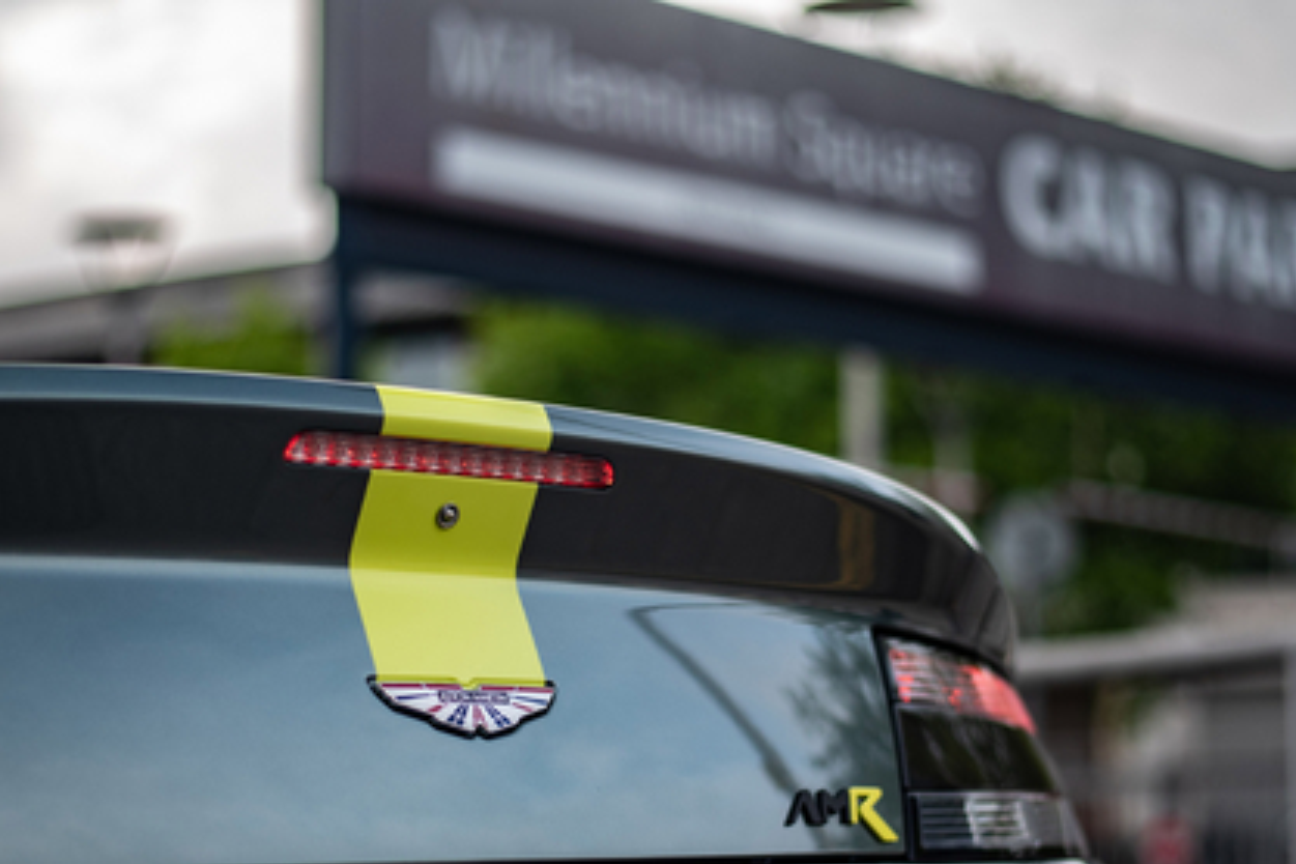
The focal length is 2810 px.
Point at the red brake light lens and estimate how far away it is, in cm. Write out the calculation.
Location: (449, 458)
Endpoints: (287, 445), (613, 473)
Span in the image = sqrt((613 - 287)**2 + (473 - 445)**2) = 327 px
Real span ~ 21.0 cm
Depth = focal length * real span / span in the image = 2810 * 21.0 / 327 = 180.5 cm
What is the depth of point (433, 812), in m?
1.719
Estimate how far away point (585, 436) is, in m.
1.857
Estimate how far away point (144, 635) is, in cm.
168.0
